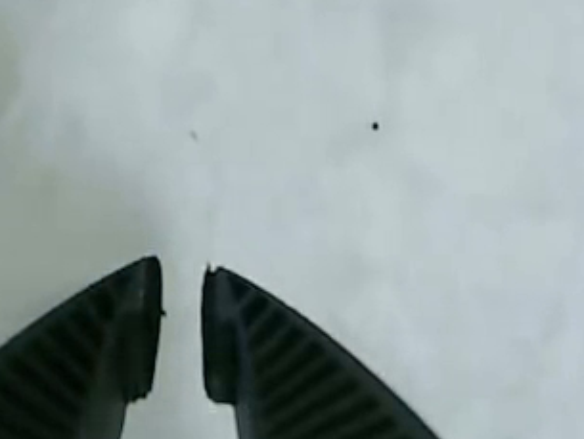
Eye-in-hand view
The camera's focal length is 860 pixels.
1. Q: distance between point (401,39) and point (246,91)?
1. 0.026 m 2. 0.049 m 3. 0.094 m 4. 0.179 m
1.
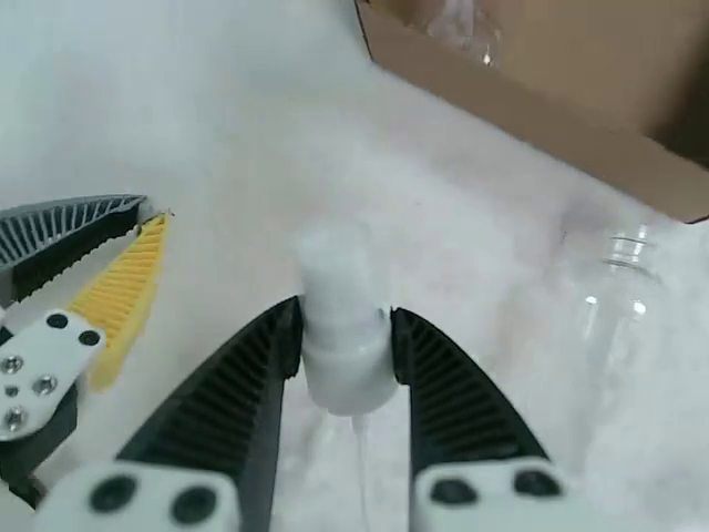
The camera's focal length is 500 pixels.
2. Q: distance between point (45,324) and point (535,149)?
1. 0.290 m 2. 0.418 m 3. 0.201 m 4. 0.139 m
3.
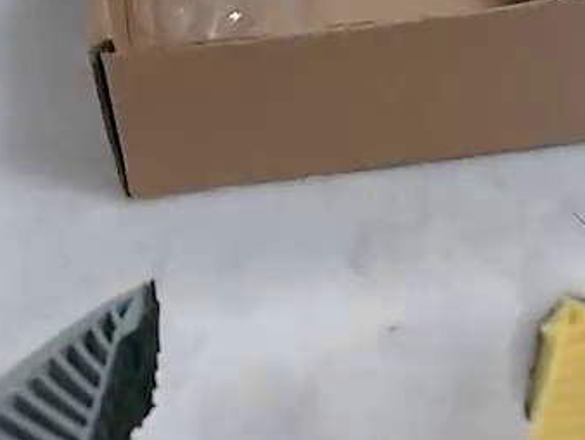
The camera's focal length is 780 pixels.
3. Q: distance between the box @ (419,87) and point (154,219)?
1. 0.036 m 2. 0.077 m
2.
